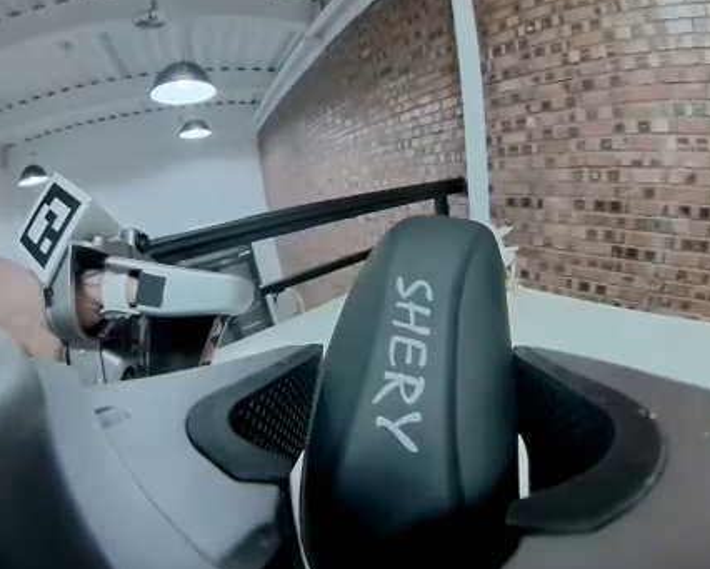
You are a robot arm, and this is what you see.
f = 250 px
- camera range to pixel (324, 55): 76 inches
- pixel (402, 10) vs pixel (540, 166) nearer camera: pixel (540, 166)
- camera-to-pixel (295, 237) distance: 171 inches
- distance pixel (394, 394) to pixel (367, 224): 85 inches
